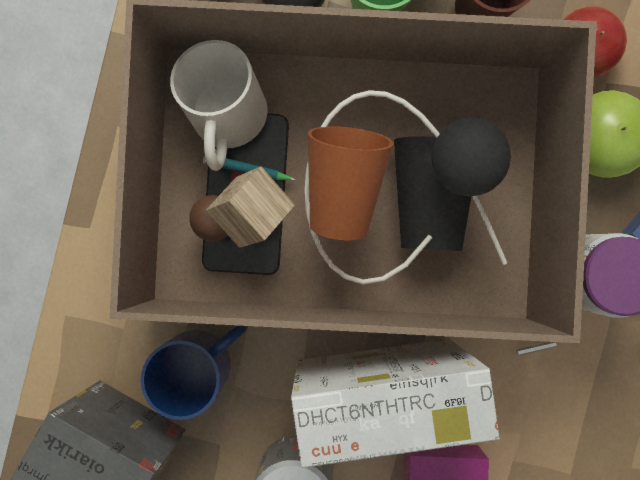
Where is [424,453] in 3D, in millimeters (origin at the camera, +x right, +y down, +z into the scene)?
(99, 201, 852)

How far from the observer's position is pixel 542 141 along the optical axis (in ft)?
2.842

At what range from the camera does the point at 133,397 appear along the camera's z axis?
2.948 ft

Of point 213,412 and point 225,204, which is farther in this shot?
point 213,412

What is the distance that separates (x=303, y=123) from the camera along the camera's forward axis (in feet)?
2.941

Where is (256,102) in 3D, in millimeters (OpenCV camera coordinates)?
(-58, -126, 829)

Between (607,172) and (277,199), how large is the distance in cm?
31.2

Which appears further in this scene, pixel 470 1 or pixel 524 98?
pixel 524 98

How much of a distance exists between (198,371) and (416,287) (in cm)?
23.1

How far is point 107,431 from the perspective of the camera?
0.762m

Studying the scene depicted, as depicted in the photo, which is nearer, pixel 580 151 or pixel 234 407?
pixel 580 151

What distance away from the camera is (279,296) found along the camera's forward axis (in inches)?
35.27

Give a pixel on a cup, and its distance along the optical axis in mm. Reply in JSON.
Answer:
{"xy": [427, 199], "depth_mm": 823}

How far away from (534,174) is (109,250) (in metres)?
0.428

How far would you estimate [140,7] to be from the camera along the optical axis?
738mm

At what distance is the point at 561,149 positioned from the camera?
0.795 meters

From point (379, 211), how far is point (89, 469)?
1.200 feet

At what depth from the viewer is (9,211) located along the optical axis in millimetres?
1532
